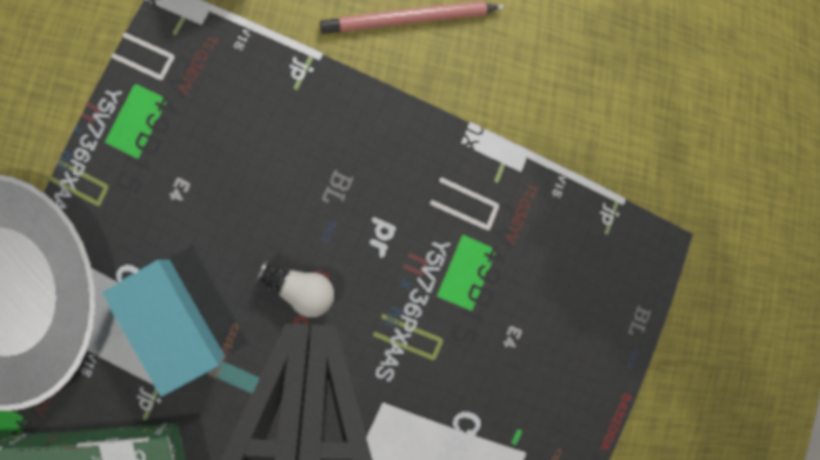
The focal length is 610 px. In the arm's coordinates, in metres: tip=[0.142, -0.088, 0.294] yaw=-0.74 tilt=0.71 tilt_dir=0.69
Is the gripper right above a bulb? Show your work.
Bulb: pixel (299, 289)
Going straight down, the gripper lands at: (295, 279)
Gap right in the image ≈ 0.003 m
Gap up in the image ≈ -0.006 m
Image right, in the arm's axes = (cos(yaw), sin(yaw)) = (cos(-0.74), sin(-0.74)) = (0.738, -0.674)
Image up, in the arm's axes = (-sin(yaw), cos(yaw)) = (0.674, 0.738)
Move = gap right × image right + gap up × image up = 0.003 × (0.738, -0.674) + (-0.006) × (0.674, 0.738) = (-0.002, -0.006) m
New position = tip + move = (0.142, -0.088) + (-0.002, -0.006) = (0.140, -0.094) m
Length of the move = √((-0.002)² + (-0.006)²) = 0.006 m
Lined up (within 0.02 m)? 0.006 < 0.02, so yes
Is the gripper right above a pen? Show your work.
Pen: pixel (405, 17)
Going straight down, the gripper lands at: (295, 279)
Gap right in the image ≈ 0.072 m
Gap up in the image ≈ 0.177 m
Image right, in the arm's axes = (cos(yaw), sin(yaw)) = (cos(-0.74), sin(-0.74)) = (0.738, -0.674)
Image up, in the arm's axes = (-sin(yaw), cos(yaw)) = (0.674, 0.738)
Move = gap right × image right + gap up × image up = 0.072 × (0.738, -0.674) + 0.177 × (0.674, 0.738) = (0.172, 0.082) m
New position = tip + move = (0.142, -0.088) + (0.172, 0.082) = (0.314, -0.006) m
Length of the move = √(0.172² + 0.082²) = 0.191 m
Lined up (within 0.02 m)? 0.191 ≥ 0.02, so no
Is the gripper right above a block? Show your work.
Block: pixel (164, 325)
Going straight down, the gripper lands at: (295, 279)
Gap right in the image ≈ -0.079 m
Gap up in the image ≈ -0.030 m
Image right, in the arm's axes = (cos(yaw), sin(yaw)) = (cos(-0.74), sin(-0.74)) = (0.738, -0.674)
Image up, in the arm's axes = (-sin(yaw), cos(yaw)) = (0.674, 0.738)
Move = gap right × image right + gap up × image up = -0.079 × (0.738, -0.674) + (-0.030) × (0.674, 0.738) = (-0.079, 0.031) m
New position = tip + move = (0.142, -0.088) + (-0.079, 0.031) = (0.063, -0.057) m
Length of the move = √((-0.079)² + 0.031²) = 0.085 m
Lined up (within 0.02 m)? 0.085 ≥ 0.02, so no
